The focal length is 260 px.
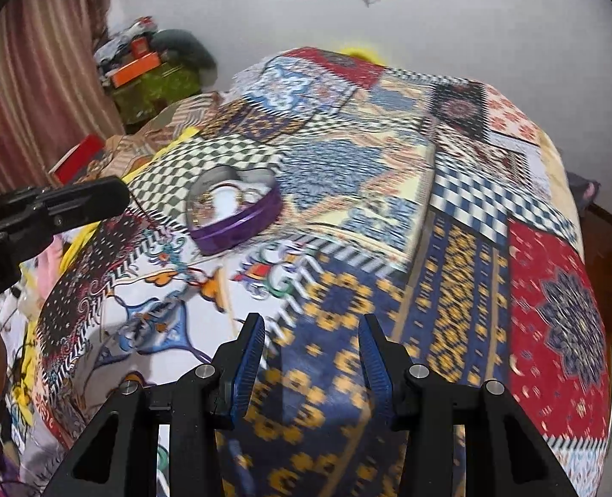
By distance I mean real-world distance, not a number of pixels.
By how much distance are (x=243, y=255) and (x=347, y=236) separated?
3.08 inches

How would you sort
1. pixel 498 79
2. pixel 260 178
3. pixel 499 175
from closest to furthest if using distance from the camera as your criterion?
pixel 260 178 < pixel 499 175 < pixel 498 79

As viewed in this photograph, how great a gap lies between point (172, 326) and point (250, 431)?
8.7 centimetres

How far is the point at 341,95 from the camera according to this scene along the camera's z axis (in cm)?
50.5

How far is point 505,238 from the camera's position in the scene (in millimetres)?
197

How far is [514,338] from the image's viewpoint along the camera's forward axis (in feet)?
0.447

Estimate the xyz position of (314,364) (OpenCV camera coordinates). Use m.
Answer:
(0.005, 0.063, 0.135)

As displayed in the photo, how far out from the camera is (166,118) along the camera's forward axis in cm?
92.7

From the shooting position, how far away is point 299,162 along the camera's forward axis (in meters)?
0.299

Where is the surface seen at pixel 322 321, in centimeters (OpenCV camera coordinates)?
(1.0, 4.3, 15.2)

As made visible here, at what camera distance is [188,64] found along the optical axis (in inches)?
49.36

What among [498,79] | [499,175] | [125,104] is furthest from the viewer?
[125,104]

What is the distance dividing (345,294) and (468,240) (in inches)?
4.82

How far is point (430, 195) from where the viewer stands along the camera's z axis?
209 mm

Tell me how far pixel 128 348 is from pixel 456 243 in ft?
0.858

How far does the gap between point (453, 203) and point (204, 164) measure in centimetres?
30.8

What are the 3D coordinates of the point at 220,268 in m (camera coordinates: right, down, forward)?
(-0.064, 0.015, 0.190)

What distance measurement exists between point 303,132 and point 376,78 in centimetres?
35.5

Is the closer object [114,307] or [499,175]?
[114,307]

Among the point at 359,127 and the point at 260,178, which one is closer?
the point at 260,178

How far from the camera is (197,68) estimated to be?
4.404 feet

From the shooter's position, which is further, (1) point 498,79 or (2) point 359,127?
(1) point 498,79

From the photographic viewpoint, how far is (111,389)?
0.117 meters
